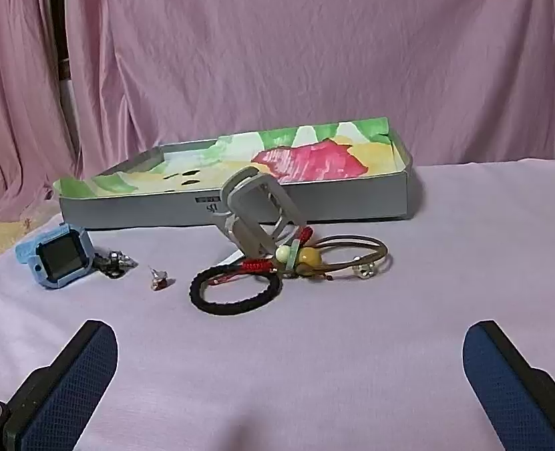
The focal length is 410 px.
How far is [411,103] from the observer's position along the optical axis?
3.600 ft

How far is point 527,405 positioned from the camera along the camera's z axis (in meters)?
0.068

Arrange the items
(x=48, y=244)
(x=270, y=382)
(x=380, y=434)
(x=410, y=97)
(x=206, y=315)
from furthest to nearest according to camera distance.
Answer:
(x=410, y=97), (x=48, y=244), (x=206, y=315), (x=270, y=382), (x=380, y=434)

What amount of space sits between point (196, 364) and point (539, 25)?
1293mm

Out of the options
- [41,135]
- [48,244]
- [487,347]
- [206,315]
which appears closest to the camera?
[487,347]

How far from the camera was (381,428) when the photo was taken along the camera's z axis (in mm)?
144

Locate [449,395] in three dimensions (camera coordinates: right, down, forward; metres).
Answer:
(0.072, 0.073, 0.152)

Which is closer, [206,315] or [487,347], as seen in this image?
[487,347]

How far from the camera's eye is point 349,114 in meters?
1.132

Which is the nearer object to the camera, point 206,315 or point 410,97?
point 206,315

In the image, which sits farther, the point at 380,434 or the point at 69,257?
the point at 69,257

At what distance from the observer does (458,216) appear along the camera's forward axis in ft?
1.037

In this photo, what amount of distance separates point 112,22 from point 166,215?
102.7 cm

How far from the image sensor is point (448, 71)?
1050 mm

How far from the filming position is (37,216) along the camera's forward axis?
1333mm

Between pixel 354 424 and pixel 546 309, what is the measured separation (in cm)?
12.8

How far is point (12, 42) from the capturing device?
1.307m

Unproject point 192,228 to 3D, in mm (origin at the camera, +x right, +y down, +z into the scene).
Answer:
(-76, 3, 359)

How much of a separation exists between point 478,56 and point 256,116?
2.210 ft

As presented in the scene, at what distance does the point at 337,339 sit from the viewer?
0.203 metres

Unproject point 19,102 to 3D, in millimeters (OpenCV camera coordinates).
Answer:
(-1117, -515, 1463)

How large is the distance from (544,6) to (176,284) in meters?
1.290

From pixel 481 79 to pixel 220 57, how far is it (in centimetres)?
75.6
